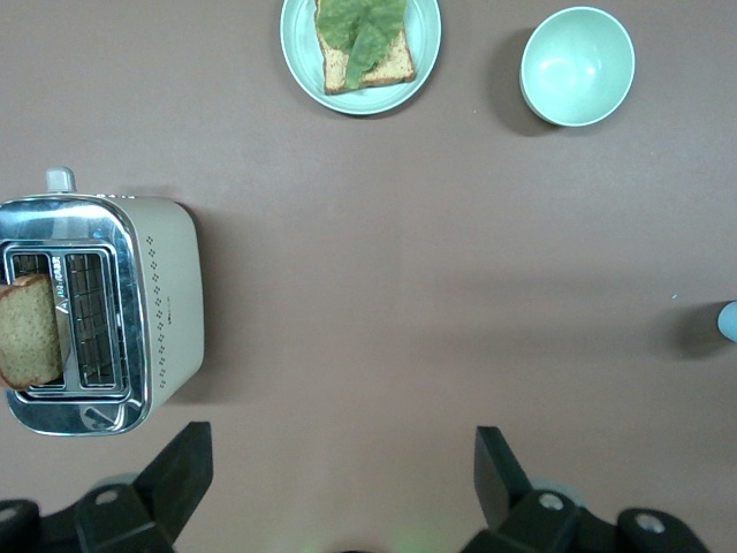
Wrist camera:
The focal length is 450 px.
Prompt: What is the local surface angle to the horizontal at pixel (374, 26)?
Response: 14°

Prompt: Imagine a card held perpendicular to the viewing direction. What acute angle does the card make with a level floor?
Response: 8°

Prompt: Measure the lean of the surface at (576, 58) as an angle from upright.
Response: 74°

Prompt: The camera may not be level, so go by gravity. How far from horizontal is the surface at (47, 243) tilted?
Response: 7°

